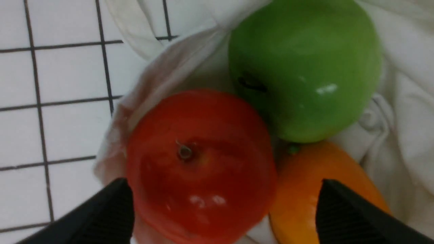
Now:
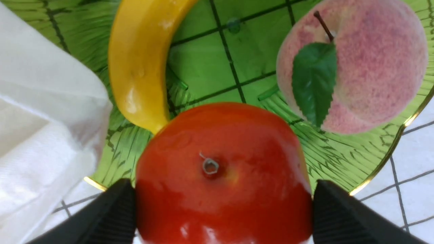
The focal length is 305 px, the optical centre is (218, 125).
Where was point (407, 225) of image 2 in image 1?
out of view
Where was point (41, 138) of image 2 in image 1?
out of view
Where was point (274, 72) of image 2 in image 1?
out of view
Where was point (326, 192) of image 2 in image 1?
on the gripper
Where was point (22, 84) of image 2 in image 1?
out of view
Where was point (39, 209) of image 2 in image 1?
out of view
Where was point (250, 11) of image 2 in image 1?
out of view
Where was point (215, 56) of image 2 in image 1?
out of view
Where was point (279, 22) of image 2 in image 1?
out of view
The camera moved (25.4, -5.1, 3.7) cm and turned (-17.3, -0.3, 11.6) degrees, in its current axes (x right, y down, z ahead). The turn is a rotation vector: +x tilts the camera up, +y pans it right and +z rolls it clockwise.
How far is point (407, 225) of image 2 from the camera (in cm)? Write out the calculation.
In image 1: out of view, so can't triangulate
Depth by eye ≈ 24.6 cm
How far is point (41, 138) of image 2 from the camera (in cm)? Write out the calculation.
In image 1: out of view, so can't triangulate
Depth by eye ≈ 12.1 cm
